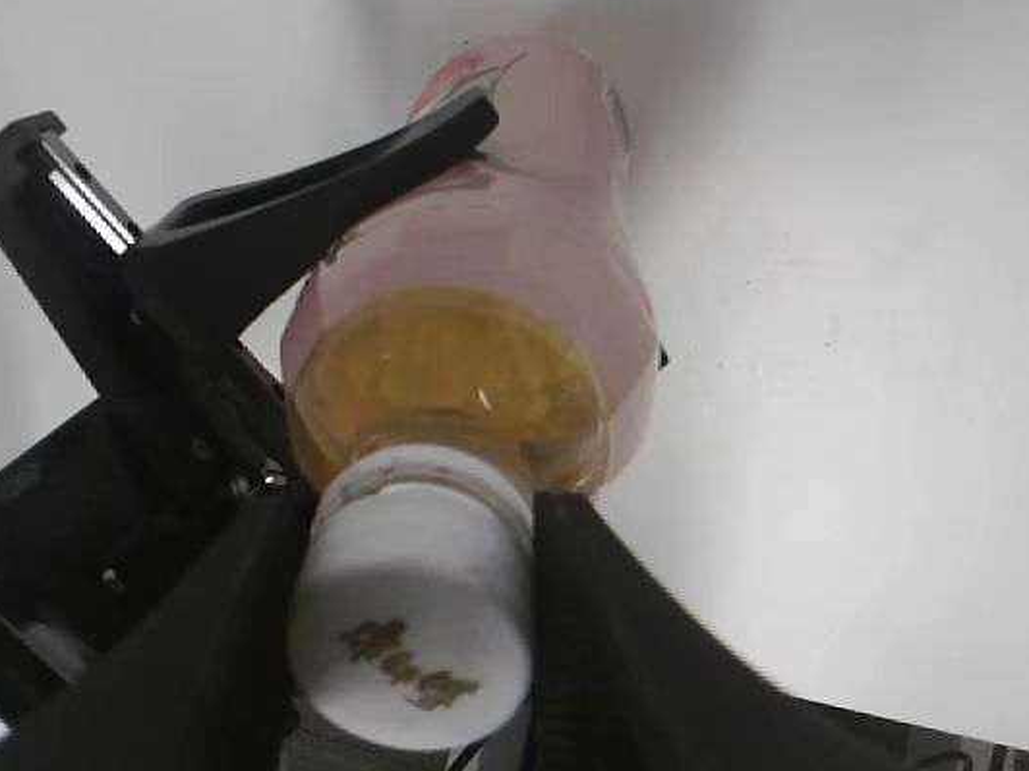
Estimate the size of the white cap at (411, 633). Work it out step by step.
True size ≈ 3.5 cm
Opposite edges: (411, 445), (411, 748)
Size in pixels = 748 - 445 = 303 px
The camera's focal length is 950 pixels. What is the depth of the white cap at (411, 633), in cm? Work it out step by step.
Distance from the camera = focal length * true size / size in pixels = 950 * 3.5 / 303 = 11.0 cm
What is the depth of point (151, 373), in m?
0.205
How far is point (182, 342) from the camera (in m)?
0.201
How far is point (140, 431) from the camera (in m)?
0.203
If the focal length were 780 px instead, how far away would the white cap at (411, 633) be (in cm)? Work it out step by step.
Distance from the camera = focal length * true size / size in pixels = 780 * 3.5 / 303 = 9.0 cm
